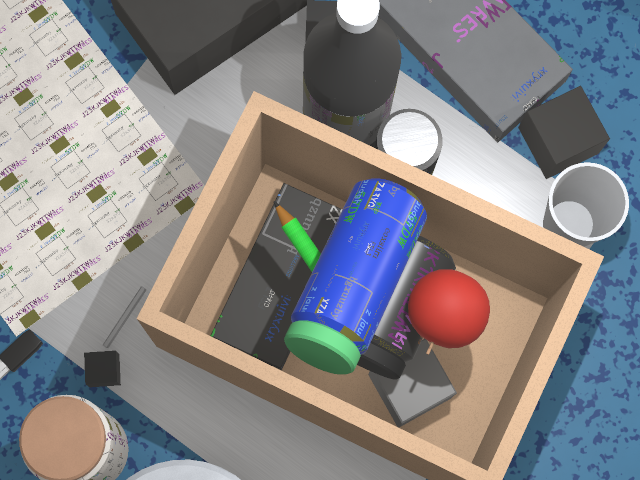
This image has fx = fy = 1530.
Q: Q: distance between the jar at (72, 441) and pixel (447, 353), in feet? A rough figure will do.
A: 1 ft.
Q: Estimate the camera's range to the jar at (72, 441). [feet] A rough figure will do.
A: 4 ft.
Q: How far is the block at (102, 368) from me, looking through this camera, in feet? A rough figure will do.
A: 4 ft.
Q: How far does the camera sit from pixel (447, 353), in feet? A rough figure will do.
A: 4 ft.
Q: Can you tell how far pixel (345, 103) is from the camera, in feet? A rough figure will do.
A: 4 ft.
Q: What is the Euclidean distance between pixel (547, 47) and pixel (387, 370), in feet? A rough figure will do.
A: 1 ft.
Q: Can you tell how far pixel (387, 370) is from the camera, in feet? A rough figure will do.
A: 4 ft.
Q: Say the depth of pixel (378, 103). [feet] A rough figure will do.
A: 4 ft.
